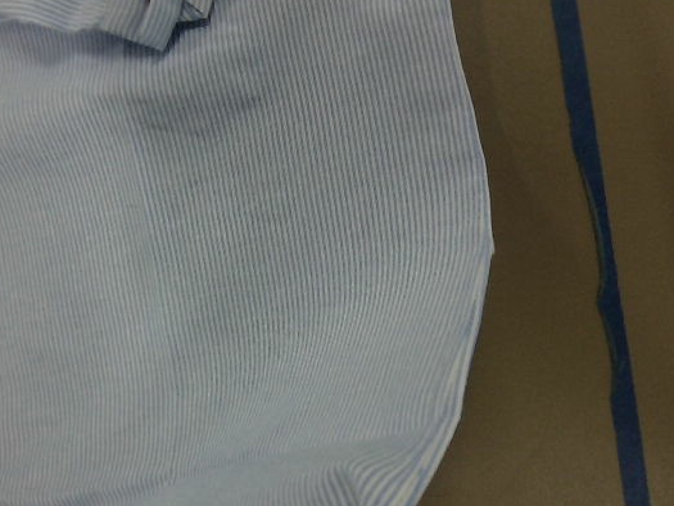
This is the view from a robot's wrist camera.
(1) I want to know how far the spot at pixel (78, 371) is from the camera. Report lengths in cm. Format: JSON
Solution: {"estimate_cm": 25.7}
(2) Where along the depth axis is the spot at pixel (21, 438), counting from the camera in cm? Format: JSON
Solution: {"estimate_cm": 26.1}
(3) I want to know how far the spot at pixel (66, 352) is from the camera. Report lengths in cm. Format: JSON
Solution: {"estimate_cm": 25.8}
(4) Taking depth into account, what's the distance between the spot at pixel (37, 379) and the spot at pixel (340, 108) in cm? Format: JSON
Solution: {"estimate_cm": 17.9}
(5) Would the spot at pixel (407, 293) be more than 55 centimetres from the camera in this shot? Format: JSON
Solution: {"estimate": false}
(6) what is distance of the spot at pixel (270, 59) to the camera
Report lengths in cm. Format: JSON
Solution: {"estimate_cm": 23.8}
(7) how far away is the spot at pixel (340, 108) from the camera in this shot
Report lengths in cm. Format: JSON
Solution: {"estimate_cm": 23.8}
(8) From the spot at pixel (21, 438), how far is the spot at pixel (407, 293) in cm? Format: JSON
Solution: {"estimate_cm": 18.5}
